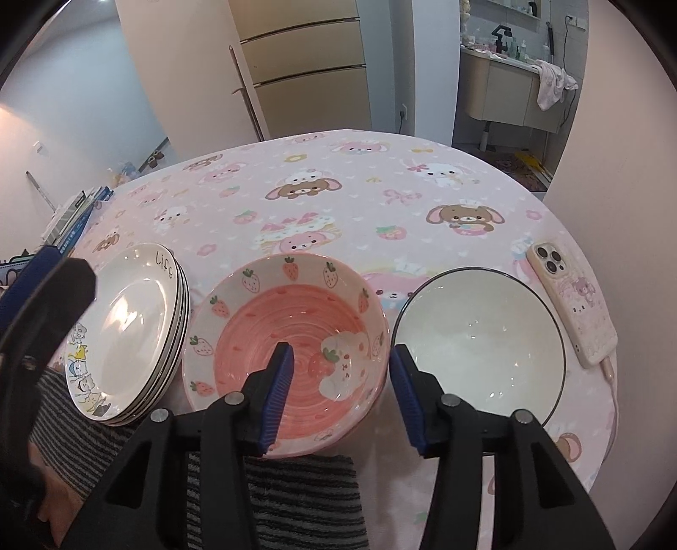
Q1. The pink cartoon-animal cloth @ x=338, y=191 — depth in millimeters? Just the number.
A1. 318

Q2. Estimate how far from the lens point x=310, y=238 is. Measure in millimeters. Just the number.
A2. 276

Q3. What's the camera's distance to the striped towel @ x=279, y=499 in millimeters? Just the number.
A3. 120

Q4. Is the separation between point x=116, y=302 and the camera under 100 millimeters?
A4. no

